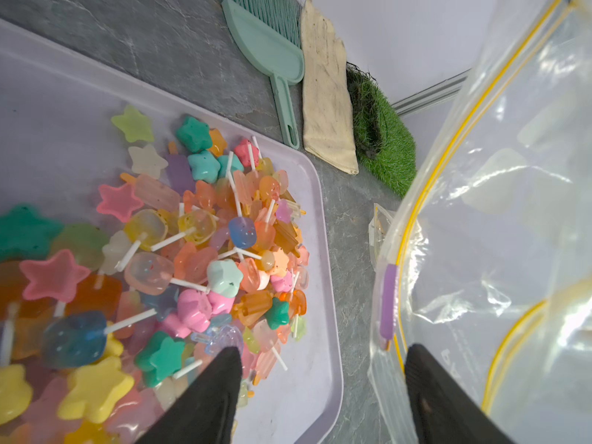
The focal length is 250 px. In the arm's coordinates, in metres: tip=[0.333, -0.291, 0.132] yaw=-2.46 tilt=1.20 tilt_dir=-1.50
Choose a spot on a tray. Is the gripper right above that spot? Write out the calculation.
Tray: at (36, 96)
Going straight down, the gripper lands at: (189, 350)
Gap right in the image ≈ -0.091 m
Gap up in the image ≈ 0.109 m
Image right, in the arm's axes = (cos(yaw), sin(yaw)) = (cos(-2.46), sin(-2.46)) = (-0.777, -0.630)
Image up, in the arm's axes = (-sin(yaw), cos(yaw)) = (0.630, -0.777)
Move = gap right × image right + gap up × image up = -0.091 × (-0.777, -0.630) + 0.109 × (0.630, -0.777) = (0.139, -0.027) m
Goal = tip + move = (0.333, -0.291) + (0.139, -0.027) = (0.472, -0.318) m
Distance to move = √(0.139² + (-0.027)²) = 0.142 m
Lined up (within 0.02 m)? 0.142 ≥ 0.02, so no
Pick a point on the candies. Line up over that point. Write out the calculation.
Candies: at (198, 246)
Going straight down, the gripper lands at: (189, 350)
Gap right in the image ≈ -0.005 m, after correcting for the viewing angle (in raw pixels, the point is right of the landing spot)
Gap up in the image ≈ 0.056 m
Image right, in the arm's axes = (cos(yaw), sin(yaw)) = (cos(-2.46), sin(-2.46)) = (-0.777, -0.630)
Image up, in the arm's axes = (-sin(yaw), cos(yaw)) = (0.630, -0.777)
Move = gap right × image right + gap up × image up = -0.005 × (-0.777, -0.630) + 0.056 × (0.630, -0.777) = (0.039, -0.040) m
Goal = tip + move = (0.333, -0.291) + (0.039, -0.040) = (0.372, -0.331) m
Distance to move = √(0.039² + (-0.040)²) = 0.056 m
Lined up before the move (within 0.02 m)? 0.056 ≥ 0.02, so no
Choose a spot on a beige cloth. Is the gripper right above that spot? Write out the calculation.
Beige cloth: at (325, 89)
Going straight down, the gripper lands at: (189, 350)
Gap right in the image ≈ 0.146 m
Gap up in the image ≈ 0.322 m
Image right, in the arm's axes = (cos(yaw), sin(yaw)) = (cos(-2.46), sin(-2.46)) = (-0.777, -0.630)
Image up, in the arm's axes = (-sin(yaw), cos(yaw)) = (0.630, -0.777)
Move = gap right × image right + gap up × image up = 0.146 × (-0.777, -0.630) + 0.322 × (0.630, -0.777) = (0.089, -0.342) m
Goal = tip + move = (0.333, -0.291) + (0.089, -0.342) = (0.422, -0.633) m
Distance to move = √(0.089² + (-0.342)²) = 0.353 m
Lined up (within 0.02 m)? 0.353 ≥ 0.02, so no
